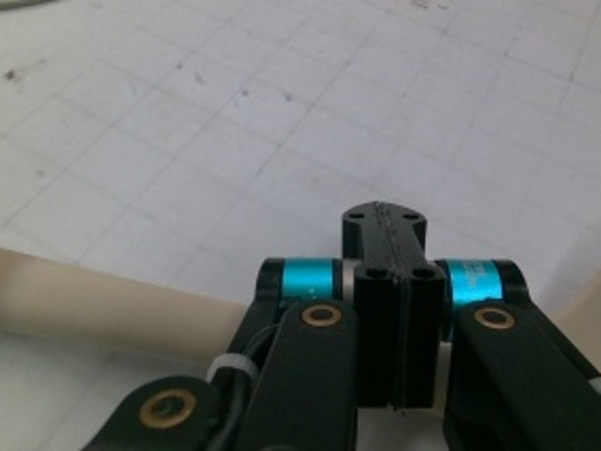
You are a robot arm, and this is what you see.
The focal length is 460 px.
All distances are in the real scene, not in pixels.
[request] how far apart the point at (235, 272) and the point at (583, 244)
A rough figure will do. Spell it out.
[reply] ninety-five millimetres
[request] Given the point at (206, 26) and the point at (37, 367), return the one farther from the camera.
[reply] the point at (206, 26)
[request] Need the farther of the spoon handle at (45, 295) and the point at (297, 200) from the camera.
[reply] the point at (297, 200)
[request] Depth of the point at (235, 272) from the viewer? A rough figure will do. Spell it out.
[reply] one hundred eighteen millimetres
[request] distance from camera to the point at (130, 361)? A rough figure will do. Spell it out.
[reply] one hundred one millimetres
